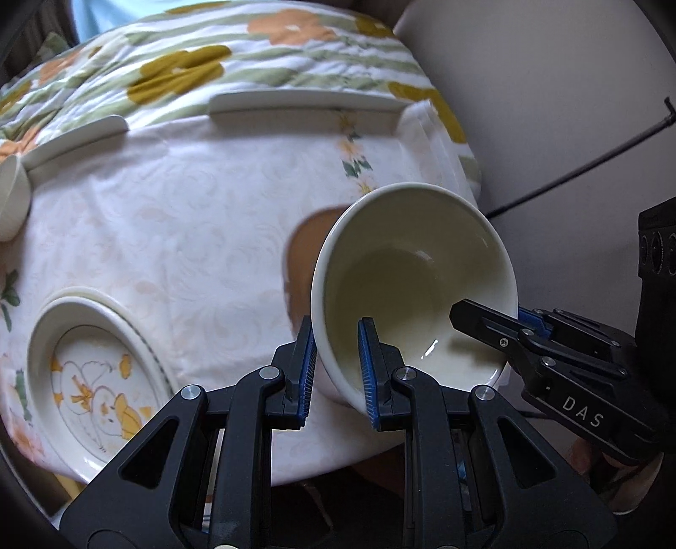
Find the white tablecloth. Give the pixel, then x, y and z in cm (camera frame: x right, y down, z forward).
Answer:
[169, 220], at (-16.9, -4.0, 22.0)

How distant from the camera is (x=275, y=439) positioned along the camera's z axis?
7.57 inches

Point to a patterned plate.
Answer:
(91,380)

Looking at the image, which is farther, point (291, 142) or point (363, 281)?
point (291, 142)

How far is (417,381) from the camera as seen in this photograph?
0.243ft

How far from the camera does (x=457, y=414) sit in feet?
0.21

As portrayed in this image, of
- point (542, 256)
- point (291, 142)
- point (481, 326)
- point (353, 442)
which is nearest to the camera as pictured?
point (481, 326)

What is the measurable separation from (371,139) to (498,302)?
0.30 metres

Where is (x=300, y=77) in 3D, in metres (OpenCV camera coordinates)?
(-0.110, -0.534, 0.620)

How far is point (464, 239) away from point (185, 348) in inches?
9.48

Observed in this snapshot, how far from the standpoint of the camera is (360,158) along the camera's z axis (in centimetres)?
33.1

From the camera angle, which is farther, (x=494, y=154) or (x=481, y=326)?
(x=494, y=154)

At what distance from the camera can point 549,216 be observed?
0.59 m

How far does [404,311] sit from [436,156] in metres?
0.26

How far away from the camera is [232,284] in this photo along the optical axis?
0.23m

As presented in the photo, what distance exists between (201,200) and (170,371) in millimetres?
171

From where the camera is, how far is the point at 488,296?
148 mm

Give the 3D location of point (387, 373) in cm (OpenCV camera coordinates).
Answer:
(1.7, 3.8, 8.1)

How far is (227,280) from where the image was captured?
224mm
